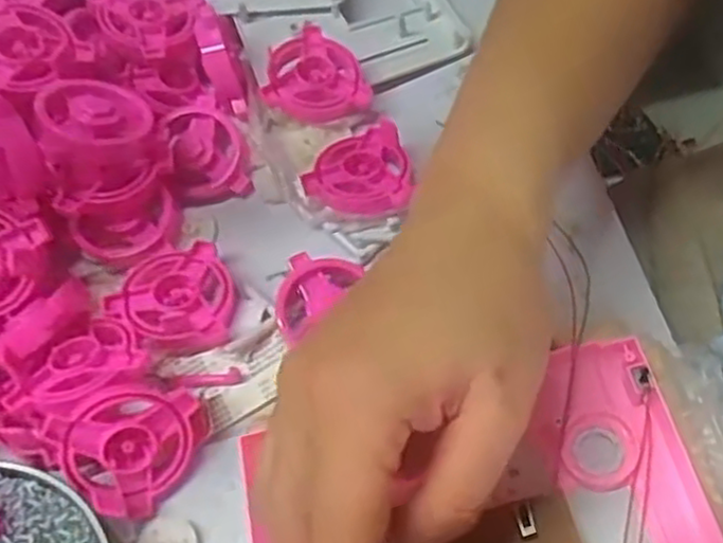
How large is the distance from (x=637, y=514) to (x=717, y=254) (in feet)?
0.697

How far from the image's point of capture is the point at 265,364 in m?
0.359

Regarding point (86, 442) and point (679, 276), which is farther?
point (679, 276)

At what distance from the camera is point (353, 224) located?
1.279 ft

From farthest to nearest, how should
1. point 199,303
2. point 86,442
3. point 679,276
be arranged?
point 679,276
point 199,303
point 86,442

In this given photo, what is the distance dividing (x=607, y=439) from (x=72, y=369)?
0.734 ft

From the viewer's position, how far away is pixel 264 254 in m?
0.402

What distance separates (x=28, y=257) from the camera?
0.361 meters

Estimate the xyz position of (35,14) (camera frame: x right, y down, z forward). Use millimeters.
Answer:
(-152, -124, 410)

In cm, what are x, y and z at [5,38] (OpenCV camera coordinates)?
(-16.3, -11.0, 40.6)

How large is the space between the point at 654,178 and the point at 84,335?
1.104ft

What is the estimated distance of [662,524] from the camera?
0.264 meters

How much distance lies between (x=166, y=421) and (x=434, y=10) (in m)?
0.276

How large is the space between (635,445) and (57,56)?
324mm

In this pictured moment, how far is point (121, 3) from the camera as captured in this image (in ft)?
1.440

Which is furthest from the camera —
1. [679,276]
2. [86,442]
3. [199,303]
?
[679,276]

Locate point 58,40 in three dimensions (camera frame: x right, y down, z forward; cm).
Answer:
(-14.1, -11.1, 40.8)

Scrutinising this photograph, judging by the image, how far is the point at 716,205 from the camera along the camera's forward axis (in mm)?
444

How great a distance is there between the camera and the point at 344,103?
16.17 inches

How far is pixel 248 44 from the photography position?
1.496 ft

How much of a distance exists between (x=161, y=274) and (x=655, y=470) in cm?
24.1

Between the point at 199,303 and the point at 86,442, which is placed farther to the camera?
the point at 199,303
